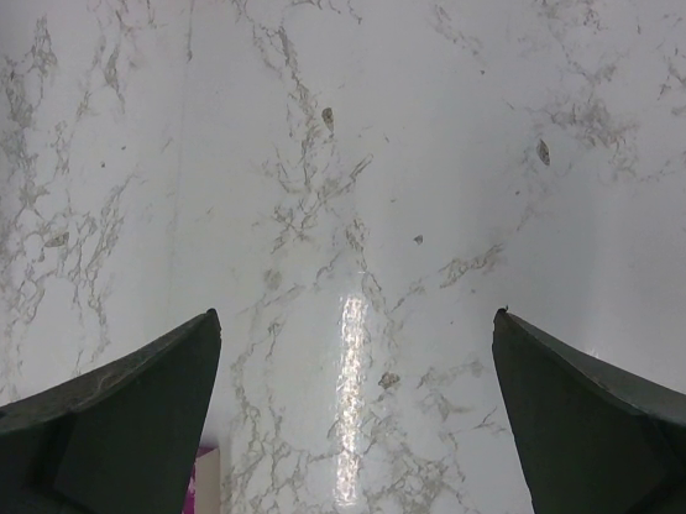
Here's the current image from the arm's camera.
* **greater camera distance (pixel (59, 68), pixel (601, 357)):** pixel (59, 68)
* **range delta pixel (224, 362) minus pixel (57, 470) (centimetres):** 24.5
* **pixel (441, 130) distance to camera (centimetres):** 27.1
* **pixel (660, 346) depth from viewpoint (centimetres):** 22.5
